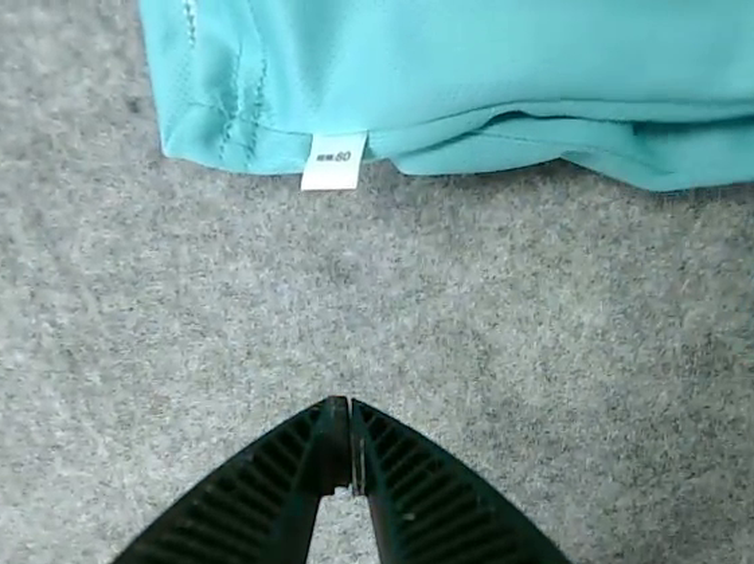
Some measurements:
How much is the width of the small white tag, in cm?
For the small white tag, the width is 1.4 centimetres.

